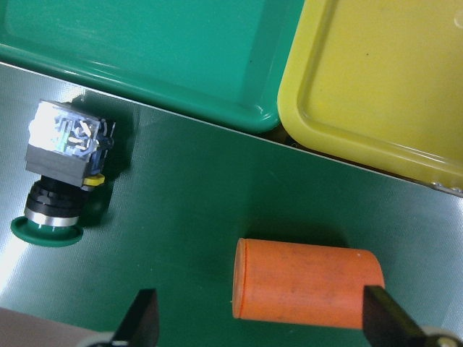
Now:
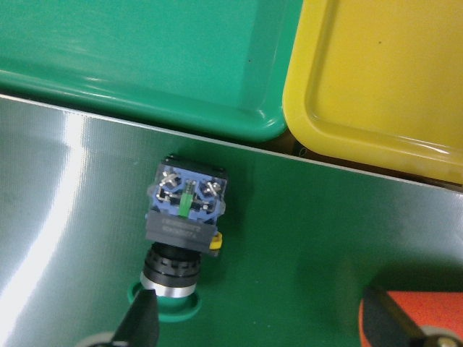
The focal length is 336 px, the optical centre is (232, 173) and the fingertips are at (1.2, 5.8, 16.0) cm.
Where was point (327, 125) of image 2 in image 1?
[317, 124]
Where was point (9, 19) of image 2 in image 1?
[39, 7]
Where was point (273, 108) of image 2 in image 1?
[269, 104]
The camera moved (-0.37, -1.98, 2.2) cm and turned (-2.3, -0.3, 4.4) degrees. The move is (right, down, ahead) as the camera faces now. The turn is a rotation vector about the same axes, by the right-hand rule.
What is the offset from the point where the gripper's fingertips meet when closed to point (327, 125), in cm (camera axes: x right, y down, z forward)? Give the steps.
Match in image 1: (317, 124)
Lens distortion: small
With the camera's turn undone = (317, 124) rotated by (2.3, 0.3, -4.4) degrees = (315, 104)
Shift in y = 104 - 125 = -21 px
Pixels from centre = 104 - 173 = -69 px
Depth = (focal length * move down - pixels from centre * move ahead) / shift = (336 * (-1.98) - (-69) * 2.2) / (-21) = (-665.28 - (-151.8)) / (-21) = -513.48 / (-21) = 24.5 cm
Right of the camera = (x - centre x) * depth / focal length = (327 - 232) * 24.5 / 336 = 6.9 cm
Down from the camera = (y - centre y) * depth / focal length = (125 - 173) * 24.5 / 336 = -3.5 cm
Offset = (right, down, depth) - fingertips = (6.9, -3.5, 24.5) - (1.2, 5.8, 16.0) = (5.7, -9.3, 8.5) cm
If I closed now, would that point be between the fingertips? no
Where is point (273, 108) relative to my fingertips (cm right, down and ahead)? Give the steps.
Match in image 1: (269, 104)
Lens distortion: small
With the camera's turn undone = (269, 104) rotated by (2.3, 0.3, -4.4) degrees = (265, 87)
Shift in y = 87 - 108 = -21 px
Pixels from centre = 87 - 173 = -86 px
Depth = (focal length * move down - pixels from centre * move ahead) / shift = (336 * (-1.98) - (-86) * 2.2) / (-21) = (-665.28 - (-189.2)) / (-21) = -476.08 / (-21) = 22.7 cm
Right of the camera = (x - centre x) * depth / focal length = (273 - 232) * 22.7 / 336 = 2.8 cm
Down from the camera = (y - centre y) * depth / focal length = (108 - 173) * 22.7 / 336 = -4.4 cm
Offset = (right, down, depth) - fingertips = (2.8, -4.4, 22.7) - (1.2, 5.8, 16.0) = (1.6, -10.2, 6.7) cm
If I closed now, would that point be between the fingertips? no
